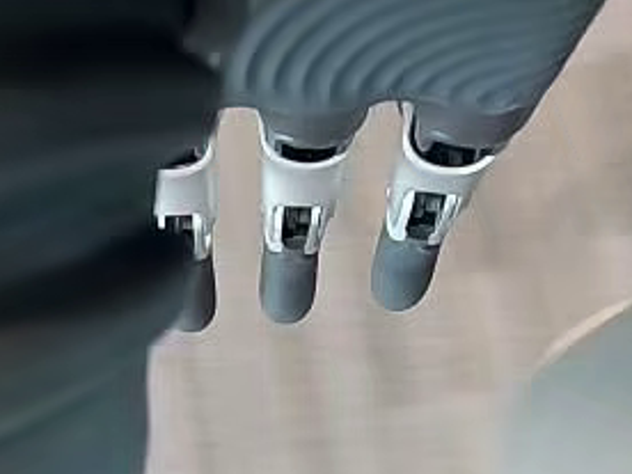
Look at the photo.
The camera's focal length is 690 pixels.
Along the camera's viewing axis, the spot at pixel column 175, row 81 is 57 millimeters out.
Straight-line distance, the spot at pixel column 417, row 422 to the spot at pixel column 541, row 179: 238 millimeters.
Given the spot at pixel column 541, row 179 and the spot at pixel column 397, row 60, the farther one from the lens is the spot at pixel column 541, row 179.
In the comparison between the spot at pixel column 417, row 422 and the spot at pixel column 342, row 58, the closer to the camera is the spot at pixel column 342, row 58.
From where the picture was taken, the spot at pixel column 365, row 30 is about 79 millimeters away.
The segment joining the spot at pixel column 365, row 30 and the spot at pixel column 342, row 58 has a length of 4 millimeters.
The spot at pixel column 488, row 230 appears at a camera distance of 655 millimeters.
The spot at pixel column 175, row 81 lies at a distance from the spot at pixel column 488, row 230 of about 620 millimeters.
